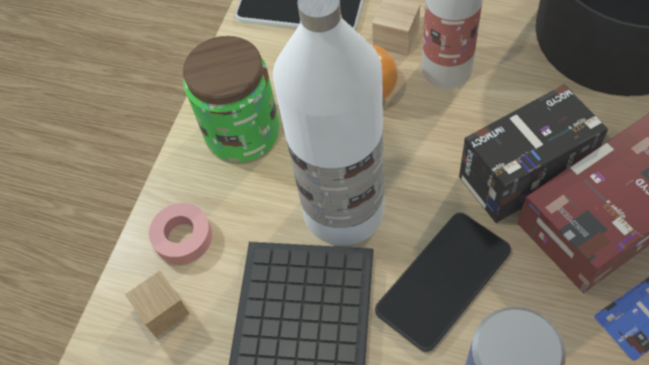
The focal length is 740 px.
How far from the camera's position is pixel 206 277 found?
2.512 ft

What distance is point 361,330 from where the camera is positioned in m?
0.709

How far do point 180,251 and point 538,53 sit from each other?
1.564 feet

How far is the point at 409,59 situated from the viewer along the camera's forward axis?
35.06 inches

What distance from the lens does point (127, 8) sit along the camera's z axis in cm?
221.7

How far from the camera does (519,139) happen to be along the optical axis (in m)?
0.729

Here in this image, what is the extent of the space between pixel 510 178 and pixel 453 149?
4.84 inches

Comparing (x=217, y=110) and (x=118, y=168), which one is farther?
(x=118, y=168)

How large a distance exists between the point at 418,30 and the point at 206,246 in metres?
0.375

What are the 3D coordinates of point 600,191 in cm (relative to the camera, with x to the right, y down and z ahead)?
(26.7, 0.9, 71.4)

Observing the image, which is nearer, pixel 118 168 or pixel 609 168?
pixel 609 168

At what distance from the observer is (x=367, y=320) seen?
28.14 inches

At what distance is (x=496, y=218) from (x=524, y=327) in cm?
18.0

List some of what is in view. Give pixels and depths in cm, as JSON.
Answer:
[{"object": "bottle", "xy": [332, 121], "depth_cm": 57.9}, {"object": "can", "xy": [513, 360], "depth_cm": 58.7}, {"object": "phone", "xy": [442, 282], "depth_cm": 73.4}, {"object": "box", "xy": [617, 201], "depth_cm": 70.7}]

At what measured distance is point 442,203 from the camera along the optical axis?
2.583ft

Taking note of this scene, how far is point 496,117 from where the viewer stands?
838 mm

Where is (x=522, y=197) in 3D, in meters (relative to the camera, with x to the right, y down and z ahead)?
(0.201, 0.016, 0.751)
